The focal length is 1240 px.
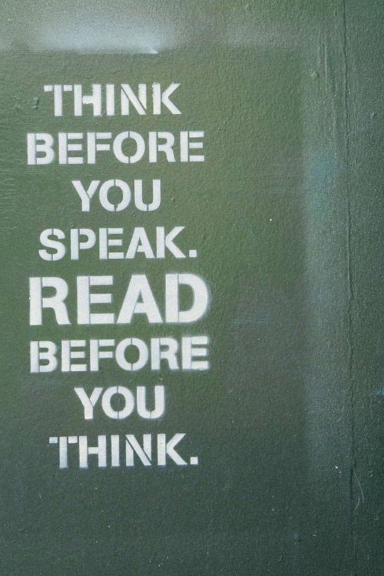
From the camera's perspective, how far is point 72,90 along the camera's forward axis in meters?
1.92

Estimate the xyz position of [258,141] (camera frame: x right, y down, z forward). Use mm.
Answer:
(106, -233, 1964)

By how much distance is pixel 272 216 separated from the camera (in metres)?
1.98

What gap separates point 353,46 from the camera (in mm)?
1953

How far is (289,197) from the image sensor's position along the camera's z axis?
198 cm

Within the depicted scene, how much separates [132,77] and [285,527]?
2.51 feet

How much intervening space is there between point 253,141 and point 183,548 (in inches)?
26.2

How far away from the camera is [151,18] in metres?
1.91

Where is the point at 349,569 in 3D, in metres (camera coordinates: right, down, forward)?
(0.25, 0.45, 2.08)

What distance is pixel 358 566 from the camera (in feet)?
6.83

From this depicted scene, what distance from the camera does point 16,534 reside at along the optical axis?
2.02m

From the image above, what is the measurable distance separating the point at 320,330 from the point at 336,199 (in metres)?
0.21

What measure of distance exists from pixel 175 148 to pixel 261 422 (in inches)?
18.1

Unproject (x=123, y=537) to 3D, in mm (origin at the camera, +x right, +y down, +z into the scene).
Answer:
(-112, 398, 2039)

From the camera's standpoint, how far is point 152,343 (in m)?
1.99

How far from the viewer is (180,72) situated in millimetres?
1928

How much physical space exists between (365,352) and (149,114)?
0.52 metres

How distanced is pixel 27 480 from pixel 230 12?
0.81 m
